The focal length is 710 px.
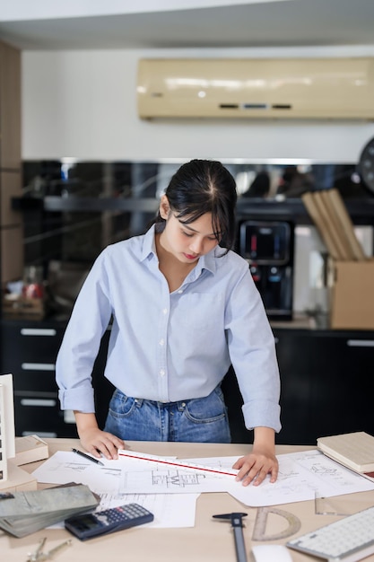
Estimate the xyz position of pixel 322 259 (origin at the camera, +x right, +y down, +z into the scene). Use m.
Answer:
(0.74, -0.12, 3.85)

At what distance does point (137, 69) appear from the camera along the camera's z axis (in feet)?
12.1

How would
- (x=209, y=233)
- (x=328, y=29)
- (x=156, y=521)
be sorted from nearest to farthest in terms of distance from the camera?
(x=156, y=521)
(x=209, y=233)
(x=328, y=29)

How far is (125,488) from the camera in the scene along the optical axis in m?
1.51

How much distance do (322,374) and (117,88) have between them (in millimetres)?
1879

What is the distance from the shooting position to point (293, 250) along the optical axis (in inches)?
142

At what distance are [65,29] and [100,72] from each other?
46 centimetres

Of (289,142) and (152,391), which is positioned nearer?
(152,391)

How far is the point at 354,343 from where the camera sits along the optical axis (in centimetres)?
339

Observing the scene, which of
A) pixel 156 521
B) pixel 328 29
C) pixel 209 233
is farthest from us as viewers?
pixel 328 29

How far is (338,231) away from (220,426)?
1870 mm

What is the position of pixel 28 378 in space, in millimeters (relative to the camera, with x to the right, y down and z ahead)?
(-796, 488, 3537)

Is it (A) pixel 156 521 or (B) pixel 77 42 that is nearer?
(A) pixel 156 521

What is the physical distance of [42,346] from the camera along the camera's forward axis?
3510 mm

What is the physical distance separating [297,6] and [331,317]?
1.44 meters

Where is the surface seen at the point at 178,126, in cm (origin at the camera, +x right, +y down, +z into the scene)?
(-4, -84, 383)

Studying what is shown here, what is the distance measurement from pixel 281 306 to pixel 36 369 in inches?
50.3

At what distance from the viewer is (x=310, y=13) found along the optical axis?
3.04m

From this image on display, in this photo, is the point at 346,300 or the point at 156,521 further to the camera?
the point at 346,300

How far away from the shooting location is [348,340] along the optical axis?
339 cm

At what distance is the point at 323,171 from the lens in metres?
3.76

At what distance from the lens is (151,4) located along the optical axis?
3070 mm

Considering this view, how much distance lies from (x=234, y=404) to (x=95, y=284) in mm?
1752
